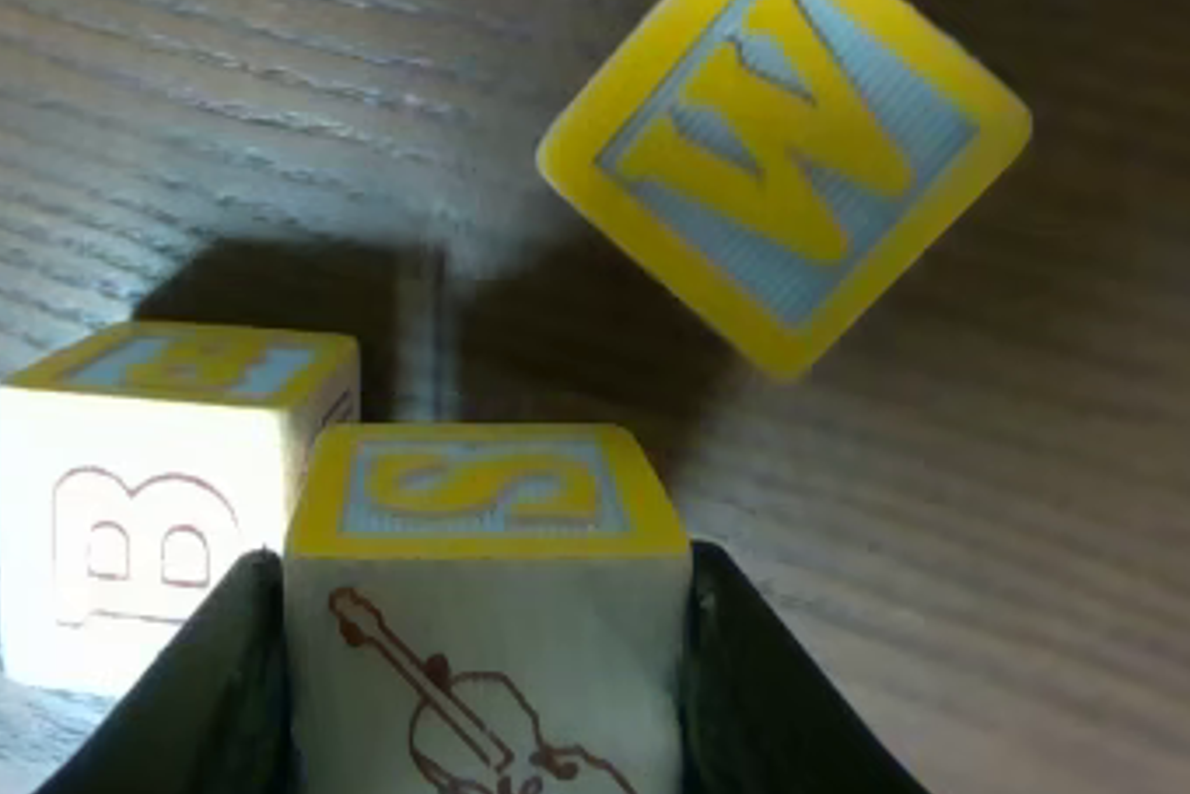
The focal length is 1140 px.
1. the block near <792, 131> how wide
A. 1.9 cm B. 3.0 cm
B
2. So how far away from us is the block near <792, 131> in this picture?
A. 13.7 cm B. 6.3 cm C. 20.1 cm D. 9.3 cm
D
